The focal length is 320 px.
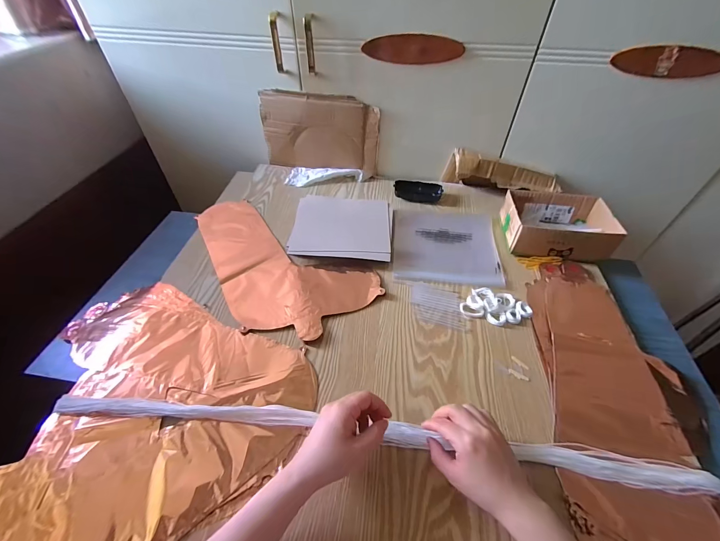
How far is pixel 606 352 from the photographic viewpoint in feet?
1.58

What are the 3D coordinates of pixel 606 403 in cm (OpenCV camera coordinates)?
(33.1, 17.9, 43.0)

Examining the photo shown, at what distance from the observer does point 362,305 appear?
547 mm

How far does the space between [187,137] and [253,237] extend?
593 millimetres

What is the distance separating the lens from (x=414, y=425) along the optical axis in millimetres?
414

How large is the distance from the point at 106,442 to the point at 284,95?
0.70 meters

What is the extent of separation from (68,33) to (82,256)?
2.068 ft

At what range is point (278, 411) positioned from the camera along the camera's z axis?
426 millimetres

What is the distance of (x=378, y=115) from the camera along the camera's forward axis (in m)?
0.72

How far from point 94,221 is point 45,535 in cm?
78.0

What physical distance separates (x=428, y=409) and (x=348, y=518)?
15.6 centimetres

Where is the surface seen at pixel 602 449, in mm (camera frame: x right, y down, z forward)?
(301, 222, 397)

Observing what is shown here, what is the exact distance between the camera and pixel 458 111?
738 millimetres

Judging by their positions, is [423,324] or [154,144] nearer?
[423,324]

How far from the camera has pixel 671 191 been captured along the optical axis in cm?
79.4

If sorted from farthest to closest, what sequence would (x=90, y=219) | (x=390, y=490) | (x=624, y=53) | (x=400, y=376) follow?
(x=90, y=219) > (x=624, y=53) > (x=400, y=376) > (x=390, y=490)

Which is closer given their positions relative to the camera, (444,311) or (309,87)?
(444,311)

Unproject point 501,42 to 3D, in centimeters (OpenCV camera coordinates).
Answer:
(27.5, -44.4, 62.5)

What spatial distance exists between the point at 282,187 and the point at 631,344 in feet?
2.46

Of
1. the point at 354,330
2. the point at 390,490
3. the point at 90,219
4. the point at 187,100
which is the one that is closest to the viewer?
the point at 390,490

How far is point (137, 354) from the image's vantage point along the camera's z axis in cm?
48.2

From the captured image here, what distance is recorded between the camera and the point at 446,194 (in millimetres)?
786

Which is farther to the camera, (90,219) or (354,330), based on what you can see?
(90,219)
